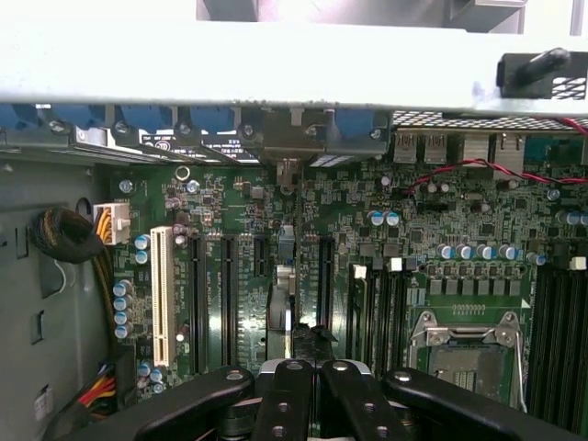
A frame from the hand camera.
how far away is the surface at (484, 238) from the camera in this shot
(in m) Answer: 0.23 m, roughly.
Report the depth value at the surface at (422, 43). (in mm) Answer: Approximately 75 mm.
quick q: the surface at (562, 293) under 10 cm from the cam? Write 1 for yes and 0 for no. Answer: 0
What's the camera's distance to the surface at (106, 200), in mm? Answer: Roughly 224 mm from the viewpoint.
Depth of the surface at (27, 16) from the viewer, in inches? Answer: Depth: 3 in.
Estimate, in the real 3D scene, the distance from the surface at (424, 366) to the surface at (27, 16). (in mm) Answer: Best guess: 258 mm.
